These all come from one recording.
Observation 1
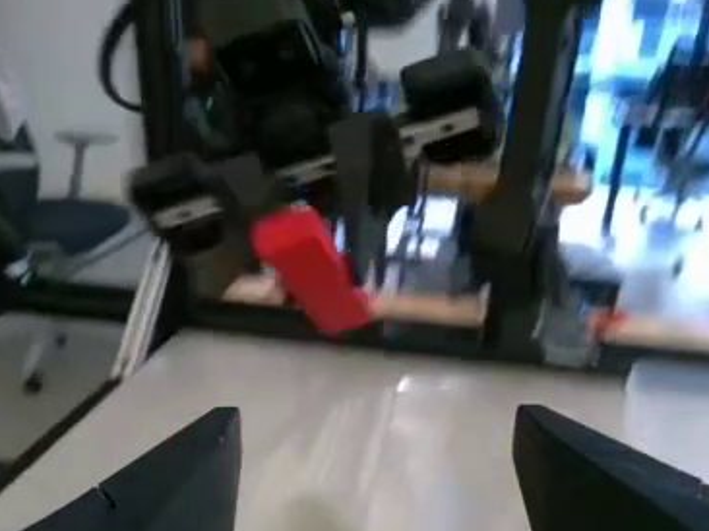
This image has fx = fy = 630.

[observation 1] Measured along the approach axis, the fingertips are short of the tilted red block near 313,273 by 14.5 cm.
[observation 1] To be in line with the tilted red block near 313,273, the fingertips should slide 1.9 cm to the left.
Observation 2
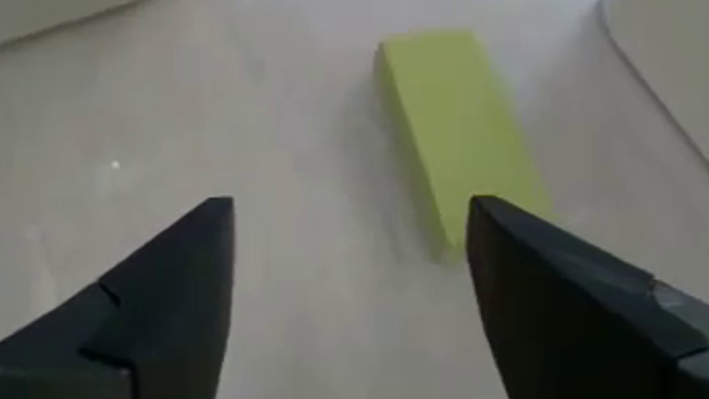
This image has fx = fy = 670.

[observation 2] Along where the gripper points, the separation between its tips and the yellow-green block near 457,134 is 7.1 cm.
